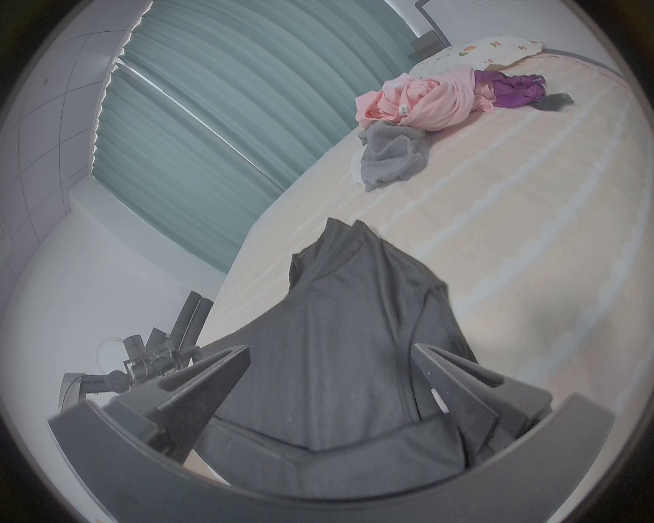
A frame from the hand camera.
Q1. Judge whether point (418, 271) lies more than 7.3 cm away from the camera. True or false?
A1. True

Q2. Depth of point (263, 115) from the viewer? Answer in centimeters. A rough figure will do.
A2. Around 108 cm

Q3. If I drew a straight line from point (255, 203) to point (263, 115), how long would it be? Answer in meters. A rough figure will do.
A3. Around 0.81 m

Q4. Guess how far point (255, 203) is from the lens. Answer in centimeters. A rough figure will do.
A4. Around 163 cm

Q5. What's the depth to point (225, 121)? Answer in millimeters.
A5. Around 1073 mm

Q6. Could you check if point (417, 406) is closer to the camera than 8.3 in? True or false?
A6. True

